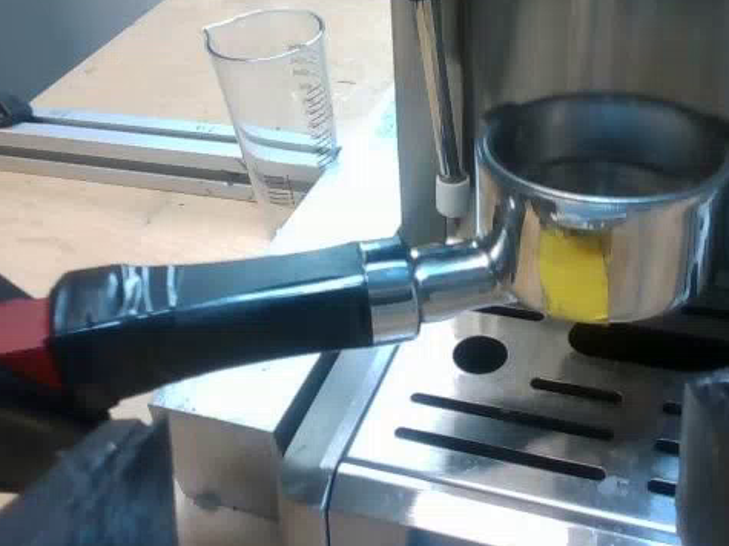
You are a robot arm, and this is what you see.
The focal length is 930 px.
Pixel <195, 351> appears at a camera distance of 22 centimetres.
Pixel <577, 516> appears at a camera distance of 27 centimetres.
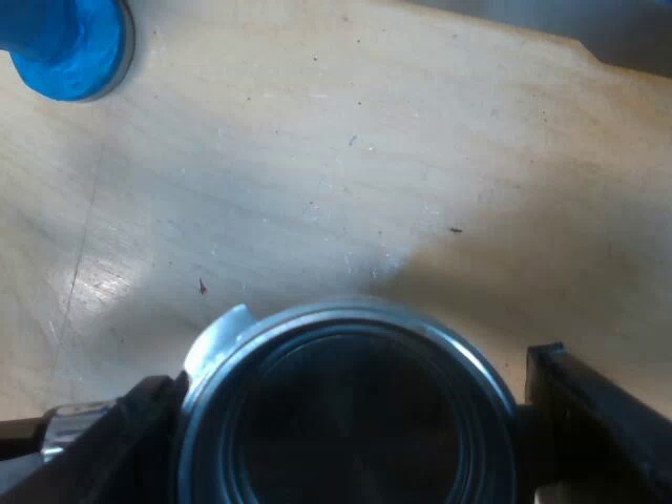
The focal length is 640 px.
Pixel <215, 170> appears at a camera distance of 25 centimetres.
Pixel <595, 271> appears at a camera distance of 22 centimetres.
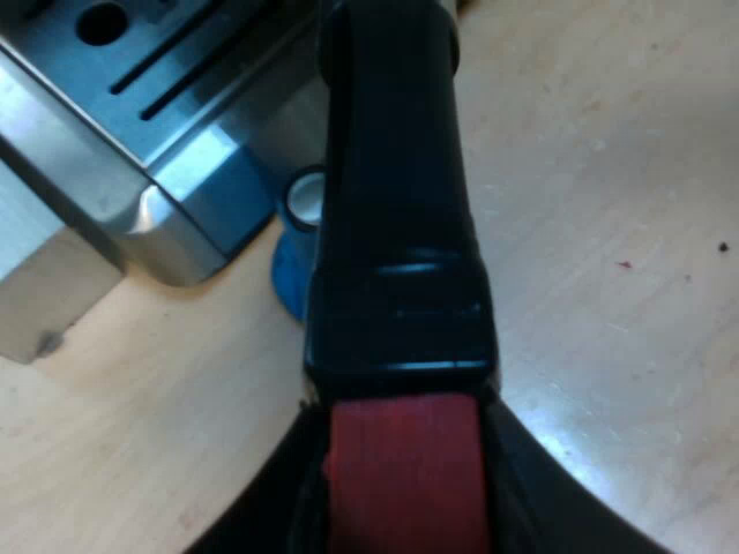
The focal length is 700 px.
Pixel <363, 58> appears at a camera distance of 12 centimetres.
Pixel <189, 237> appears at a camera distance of 24 centimetres.
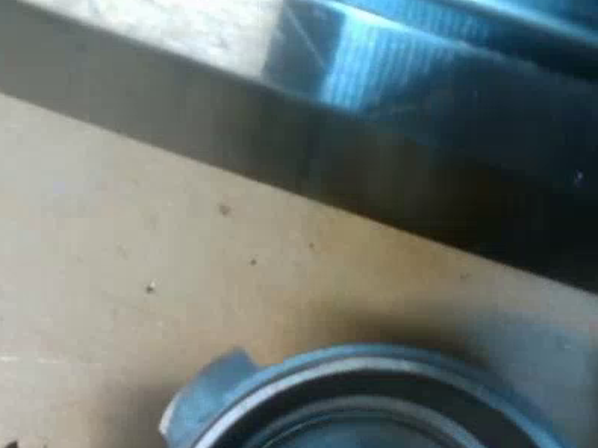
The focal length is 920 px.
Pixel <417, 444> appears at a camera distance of 12 centimetres.
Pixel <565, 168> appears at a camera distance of 10 centimetres.
